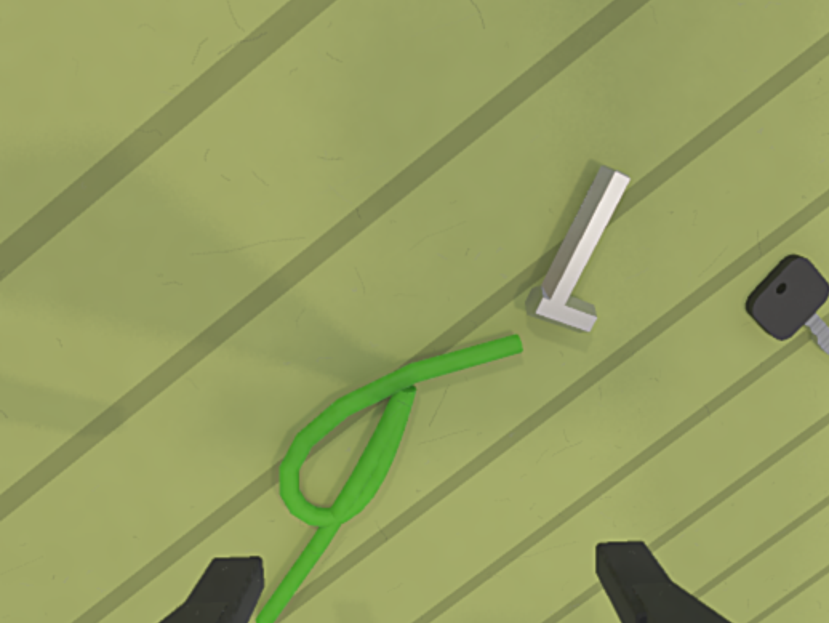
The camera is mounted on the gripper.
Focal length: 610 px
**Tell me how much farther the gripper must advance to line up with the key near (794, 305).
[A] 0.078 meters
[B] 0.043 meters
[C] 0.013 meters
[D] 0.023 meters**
[A] 0.078 meters

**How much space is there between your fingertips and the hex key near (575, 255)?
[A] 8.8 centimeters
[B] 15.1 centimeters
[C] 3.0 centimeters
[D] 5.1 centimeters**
[A] 8.8 centimeters

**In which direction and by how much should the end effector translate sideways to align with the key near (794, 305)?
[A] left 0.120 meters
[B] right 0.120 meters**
[B] right 0.120 meters

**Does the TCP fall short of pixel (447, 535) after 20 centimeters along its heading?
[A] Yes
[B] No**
[B] No

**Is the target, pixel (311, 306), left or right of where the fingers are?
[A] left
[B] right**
[A] left

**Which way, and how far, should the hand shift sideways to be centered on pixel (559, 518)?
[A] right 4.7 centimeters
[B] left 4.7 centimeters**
[A] right 4.7 centimeters

